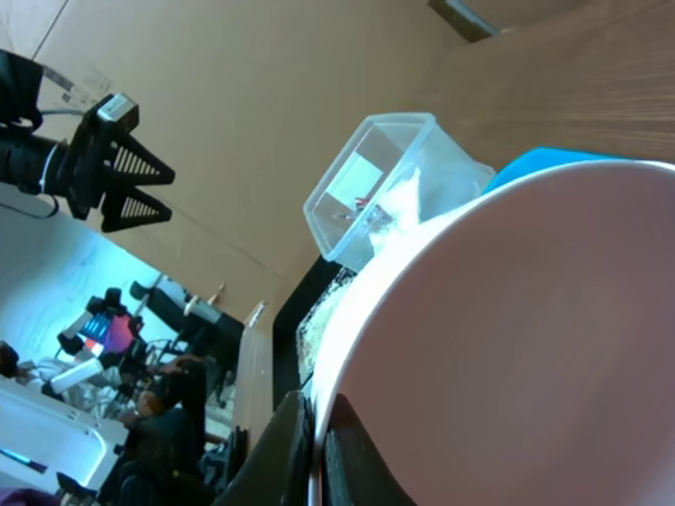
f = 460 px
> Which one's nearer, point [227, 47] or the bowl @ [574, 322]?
Pretty sure it's the bowl @ [574, 322].
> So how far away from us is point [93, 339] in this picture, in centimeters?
Its depth is about 229.3 centimeters.
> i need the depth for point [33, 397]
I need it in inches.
Point [33, 397] sits about 19.1 inches away.
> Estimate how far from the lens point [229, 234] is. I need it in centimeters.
Estimated at 101.4 centimeters.
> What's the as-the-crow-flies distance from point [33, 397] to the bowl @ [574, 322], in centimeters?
Just about 55.1 centimeters.
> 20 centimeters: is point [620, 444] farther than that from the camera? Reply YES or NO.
NO.
